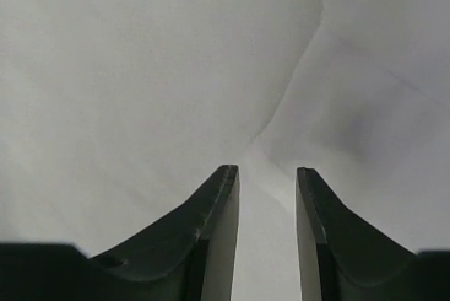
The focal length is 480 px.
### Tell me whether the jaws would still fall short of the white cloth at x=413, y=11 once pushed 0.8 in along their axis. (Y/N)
Y.

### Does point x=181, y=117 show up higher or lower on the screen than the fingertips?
Higher.

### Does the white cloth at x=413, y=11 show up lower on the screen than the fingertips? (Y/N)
N.

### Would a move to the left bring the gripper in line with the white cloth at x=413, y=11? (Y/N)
N.

